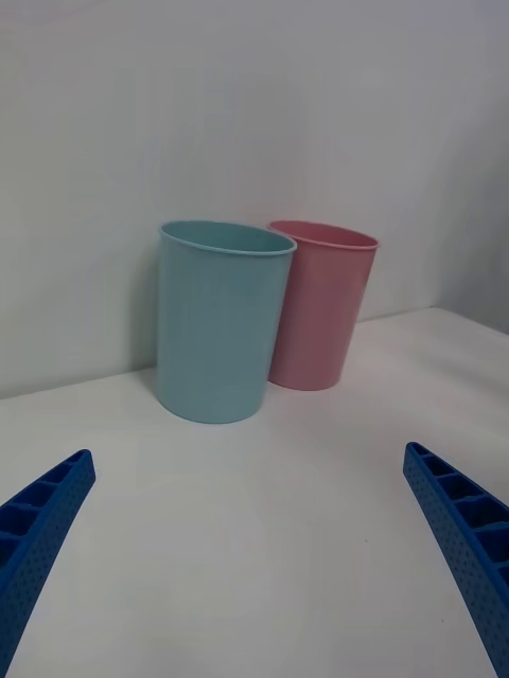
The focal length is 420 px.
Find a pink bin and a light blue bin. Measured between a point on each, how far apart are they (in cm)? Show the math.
Pink bin: at (328, 279), depth ≈ 54.2 cm
Light blue bin: at (220, 304), depth ≈ 44.4 cm
Difference across the image ≈ 13.9 cm
Depth difference = 54.2 − 44.4 = 9.8 cm
Distance = √(difference across the image² + depth difference²) = √(13.9² + 9.8²) = 17.0 cm
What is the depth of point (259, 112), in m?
0.568
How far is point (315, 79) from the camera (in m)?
0.601
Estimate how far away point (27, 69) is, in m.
0.408
